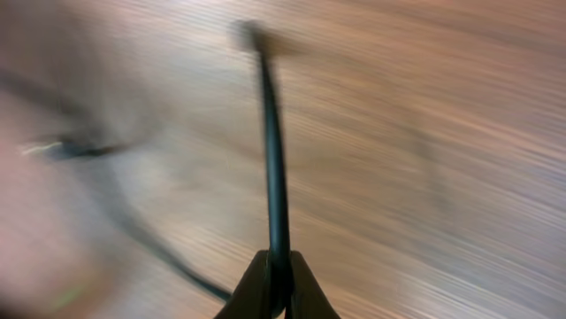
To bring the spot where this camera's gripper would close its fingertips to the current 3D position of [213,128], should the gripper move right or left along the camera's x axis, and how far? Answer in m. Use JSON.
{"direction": "left", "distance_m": 0.047}

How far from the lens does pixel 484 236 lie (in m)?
0.174

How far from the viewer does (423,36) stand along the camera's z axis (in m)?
0.155

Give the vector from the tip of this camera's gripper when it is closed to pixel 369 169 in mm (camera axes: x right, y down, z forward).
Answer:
(57, -28, 87)

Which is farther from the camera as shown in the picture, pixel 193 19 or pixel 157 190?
pixel 157 190

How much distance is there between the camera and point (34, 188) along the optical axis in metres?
0.271

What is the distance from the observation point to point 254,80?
0.611ft

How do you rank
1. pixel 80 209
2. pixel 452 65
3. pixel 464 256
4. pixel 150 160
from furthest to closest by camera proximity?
pixel 80 209
pixel 150 160
pixel 464 256
pixel 452 65

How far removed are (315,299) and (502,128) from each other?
0.512 feet

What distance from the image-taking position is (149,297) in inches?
10.54

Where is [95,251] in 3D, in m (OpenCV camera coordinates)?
(-0.175, 0.088, 0.271)

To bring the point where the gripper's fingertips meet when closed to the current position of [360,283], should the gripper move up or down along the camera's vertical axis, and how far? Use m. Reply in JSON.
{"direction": "down", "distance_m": 0.054}

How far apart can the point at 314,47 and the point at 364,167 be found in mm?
80

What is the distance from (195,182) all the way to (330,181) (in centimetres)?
10.2

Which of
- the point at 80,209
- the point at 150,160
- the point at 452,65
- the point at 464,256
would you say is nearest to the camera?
the point at 452,65

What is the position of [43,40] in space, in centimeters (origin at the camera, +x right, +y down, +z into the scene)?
(-18.5, -9.2, 22.2)

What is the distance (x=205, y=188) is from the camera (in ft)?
0.716

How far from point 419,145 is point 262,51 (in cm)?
11.2

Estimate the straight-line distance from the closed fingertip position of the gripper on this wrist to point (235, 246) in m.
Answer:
0.139

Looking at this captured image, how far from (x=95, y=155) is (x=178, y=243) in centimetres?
10.1

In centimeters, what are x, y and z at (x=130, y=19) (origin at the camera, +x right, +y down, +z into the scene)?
(-10.4, -9.7, 19.8)

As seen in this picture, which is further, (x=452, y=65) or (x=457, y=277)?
(x=457, y=277)

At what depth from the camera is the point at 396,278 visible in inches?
7.74

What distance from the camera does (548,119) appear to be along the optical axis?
150mm

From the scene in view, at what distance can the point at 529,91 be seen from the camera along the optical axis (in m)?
0.149

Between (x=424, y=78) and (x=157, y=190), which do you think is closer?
(x=424, y=78)

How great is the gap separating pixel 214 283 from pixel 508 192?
22.1 cm
